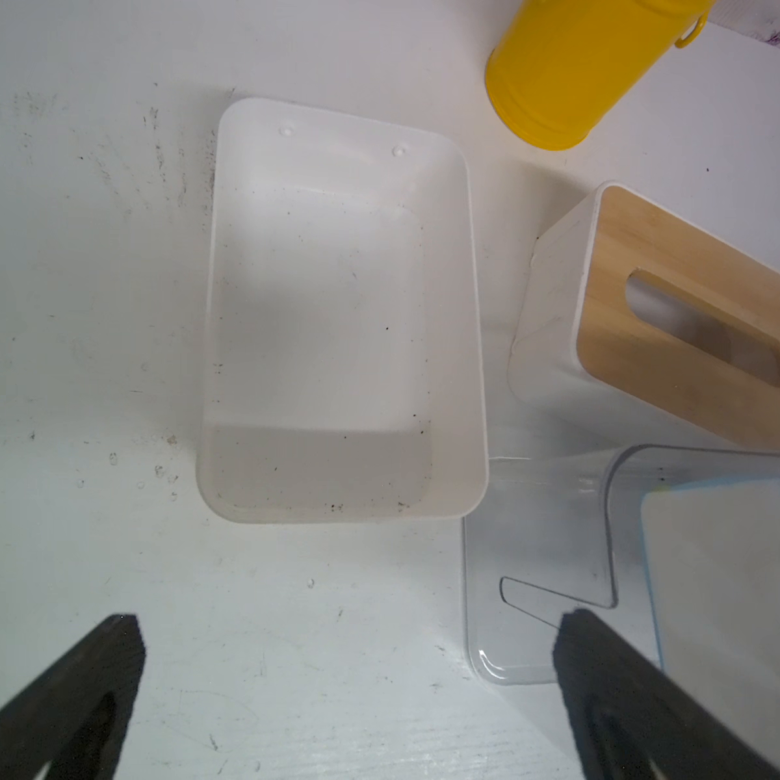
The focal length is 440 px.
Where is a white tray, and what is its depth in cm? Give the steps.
Pixel: (344, 394)
Endpoints: (207, 310), (478, 310)
Size in pixels = 478 - 207 = 271 px
Real size ≈ 14.2 cm
Depth = focal length * real size / size in pixels = 440 * 14.2 / 271 = 23.1 cm
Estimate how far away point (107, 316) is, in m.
0.226
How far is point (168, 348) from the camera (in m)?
0.230
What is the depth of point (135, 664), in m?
0.095
